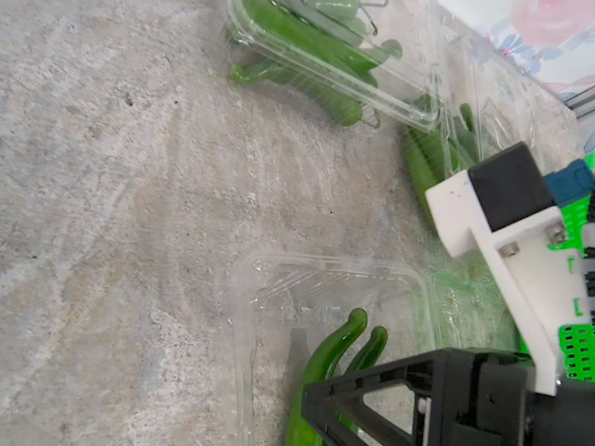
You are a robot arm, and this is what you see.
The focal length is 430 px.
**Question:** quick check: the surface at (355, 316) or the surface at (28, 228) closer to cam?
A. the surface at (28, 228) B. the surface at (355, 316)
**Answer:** A. the surface at (28, 228)

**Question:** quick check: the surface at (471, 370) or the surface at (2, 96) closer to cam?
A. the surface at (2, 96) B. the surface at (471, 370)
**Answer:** B. the surface at (471, 370)

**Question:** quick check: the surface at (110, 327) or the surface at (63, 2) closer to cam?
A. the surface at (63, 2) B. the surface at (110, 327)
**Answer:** B. the surface at (110, 327)

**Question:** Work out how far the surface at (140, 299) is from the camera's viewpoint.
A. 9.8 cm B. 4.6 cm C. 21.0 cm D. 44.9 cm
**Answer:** C. 21.0 cm

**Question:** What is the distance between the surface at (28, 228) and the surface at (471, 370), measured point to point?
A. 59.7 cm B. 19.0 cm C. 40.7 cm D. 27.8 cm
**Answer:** B. 19.0 cm

